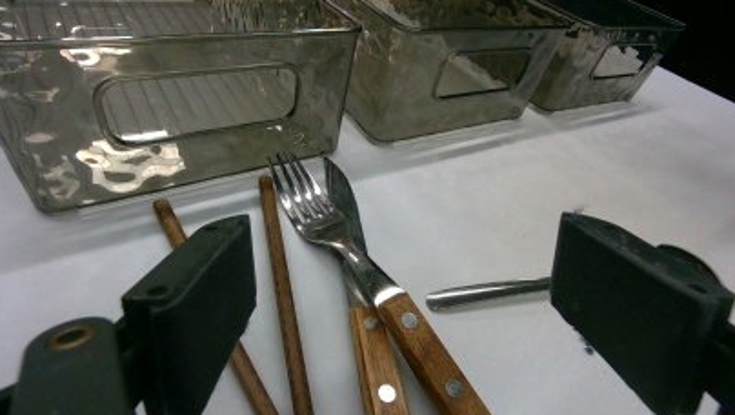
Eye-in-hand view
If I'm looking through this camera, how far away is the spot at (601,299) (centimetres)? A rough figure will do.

8

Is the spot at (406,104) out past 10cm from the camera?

Yep.

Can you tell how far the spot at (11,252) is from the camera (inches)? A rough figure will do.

6

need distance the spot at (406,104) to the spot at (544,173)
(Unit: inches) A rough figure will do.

4

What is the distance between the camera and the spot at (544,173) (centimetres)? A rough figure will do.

27

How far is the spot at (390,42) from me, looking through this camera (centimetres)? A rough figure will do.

22

